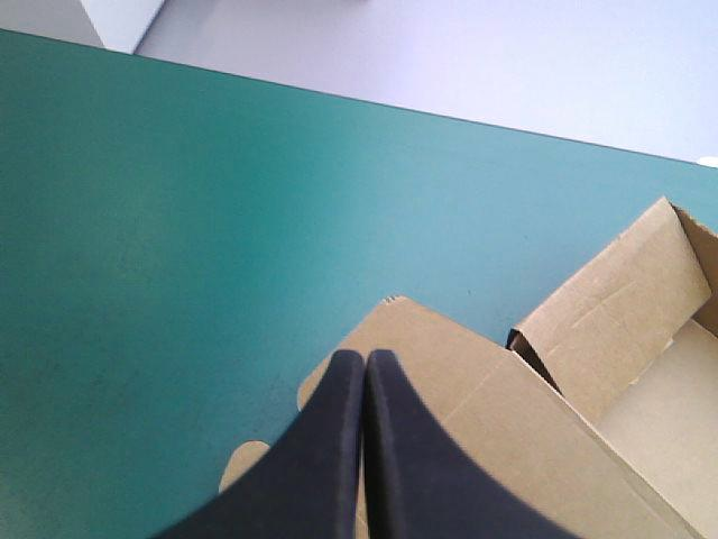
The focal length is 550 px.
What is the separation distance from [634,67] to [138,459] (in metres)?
0.677

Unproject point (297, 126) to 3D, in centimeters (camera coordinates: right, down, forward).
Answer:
(-6.9, -13.5, 63.7)

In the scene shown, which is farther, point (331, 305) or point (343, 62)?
point (343, 62)

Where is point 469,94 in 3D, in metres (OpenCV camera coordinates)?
(0.133, -0.176, 0.659)

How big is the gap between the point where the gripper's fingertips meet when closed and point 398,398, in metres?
0.028

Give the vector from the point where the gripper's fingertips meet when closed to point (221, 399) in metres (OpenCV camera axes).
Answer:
(-0.121, 0.105, 0.367)

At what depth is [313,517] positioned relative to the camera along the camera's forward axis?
0.063m

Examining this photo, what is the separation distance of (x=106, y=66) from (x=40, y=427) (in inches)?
16.99

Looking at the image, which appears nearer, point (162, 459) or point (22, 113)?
point (162, 459)

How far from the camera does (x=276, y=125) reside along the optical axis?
25.10 inches

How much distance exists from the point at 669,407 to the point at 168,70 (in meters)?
0.644

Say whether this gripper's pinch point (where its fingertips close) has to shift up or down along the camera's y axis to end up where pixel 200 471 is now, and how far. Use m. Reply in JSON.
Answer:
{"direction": "down", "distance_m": 0.155}

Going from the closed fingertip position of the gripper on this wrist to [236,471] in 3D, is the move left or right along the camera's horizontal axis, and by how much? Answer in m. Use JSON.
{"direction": "left", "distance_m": 0.101}

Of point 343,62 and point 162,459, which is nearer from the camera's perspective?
point 162,459

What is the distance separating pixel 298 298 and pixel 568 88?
40.3 centimetres

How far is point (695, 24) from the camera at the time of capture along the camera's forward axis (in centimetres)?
71.0

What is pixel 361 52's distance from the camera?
789mm

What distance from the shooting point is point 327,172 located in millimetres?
604

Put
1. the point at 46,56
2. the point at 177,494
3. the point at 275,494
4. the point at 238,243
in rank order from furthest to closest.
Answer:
1. the point at 46,56
2. the point at 238,243
3. the point at 177,494
4. the point at 275,494

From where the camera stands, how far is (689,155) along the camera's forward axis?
61.3 centimetres

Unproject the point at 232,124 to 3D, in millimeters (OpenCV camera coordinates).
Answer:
(-144, -138, 640)

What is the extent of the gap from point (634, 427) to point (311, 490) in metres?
0.483

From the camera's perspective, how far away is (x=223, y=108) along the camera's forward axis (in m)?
0.651

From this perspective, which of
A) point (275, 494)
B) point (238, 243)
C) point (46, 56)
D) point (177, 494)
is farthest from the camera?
point (46, 56)

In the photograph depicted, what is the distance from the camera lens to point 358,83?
2.492ft

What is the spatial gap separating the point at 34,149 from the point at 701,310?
70.4 cm

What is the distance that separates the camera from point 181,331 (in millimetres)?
520
